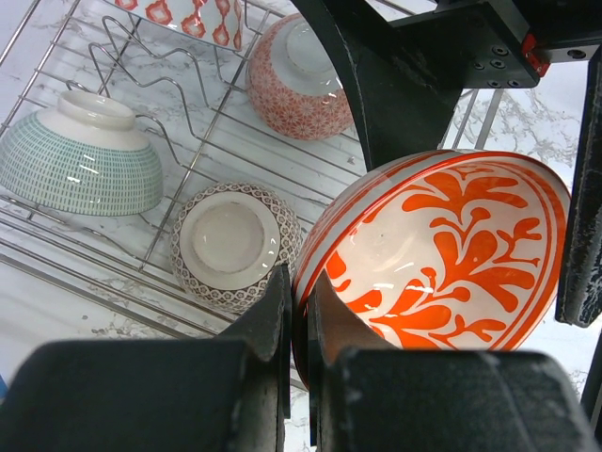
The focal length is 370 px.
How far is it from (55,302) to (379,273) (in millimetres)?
317

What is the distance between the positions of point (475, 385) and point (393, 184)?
80mm

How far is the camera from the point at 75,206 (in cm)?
23.5

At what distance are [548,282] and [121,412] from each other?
16.8cm

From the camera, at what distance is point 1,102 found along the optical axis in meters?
0.36

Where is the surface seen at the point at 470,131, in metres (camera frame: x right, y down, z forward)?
(0.172, -0.100, 0.384)

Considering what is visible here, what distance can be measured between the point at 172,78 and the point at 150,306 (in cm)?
22.6

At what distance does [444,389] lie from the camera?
31 mm

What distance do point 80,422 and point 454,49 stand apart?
171 mm

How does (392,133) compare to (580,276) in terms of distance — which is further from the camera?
(392,133)

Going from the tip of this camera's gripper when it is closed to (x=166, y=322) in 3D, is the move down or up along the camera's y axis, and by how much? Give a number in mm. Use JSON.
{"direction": "down", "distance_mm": 70}

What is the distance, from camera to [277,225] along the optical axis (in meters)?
0.28

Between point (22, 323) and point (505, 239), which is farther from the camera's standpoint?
point (22, 323)

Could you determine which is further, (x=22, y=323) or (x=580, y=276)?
(x=22, y=323)

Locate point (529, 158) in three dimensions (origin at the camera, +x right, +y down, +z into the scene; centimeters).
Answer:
(7.5, -2.3, 12.3)

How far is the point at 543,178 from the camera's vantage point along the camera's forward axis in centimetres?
13.0

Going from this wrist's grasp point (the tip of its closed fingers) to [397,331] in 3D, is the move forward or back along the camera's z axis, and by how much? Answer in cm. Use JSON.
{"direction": "forward", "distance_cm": 2.6}

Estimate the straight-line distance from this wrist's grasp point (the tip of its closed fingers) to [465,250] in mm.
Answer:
79

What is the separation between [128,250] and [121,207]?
0.357ft

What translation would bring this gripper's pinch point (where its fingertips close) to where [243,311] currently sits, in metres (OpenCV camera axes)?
(-0.051, 0.051, 0.158)

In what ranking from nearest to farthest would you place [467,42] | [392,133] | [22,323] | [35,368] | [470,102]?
1. [35,368]
2. [467,42]
3. [392,133]
4. [22,323]
5. [470,102]

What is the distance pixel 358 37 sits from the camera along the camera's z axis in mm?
146

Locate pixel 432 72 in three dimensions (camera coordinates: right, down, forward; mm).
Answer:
(58, -72, 169)

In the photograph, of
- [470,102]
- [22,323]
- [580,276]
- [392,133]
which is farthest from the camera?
[470,102]

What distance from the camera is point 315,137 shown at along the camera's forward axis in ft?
1.11

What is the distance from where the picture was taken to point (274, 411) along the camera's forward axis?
59 mm

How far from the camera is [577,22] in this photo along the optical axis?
129 mm
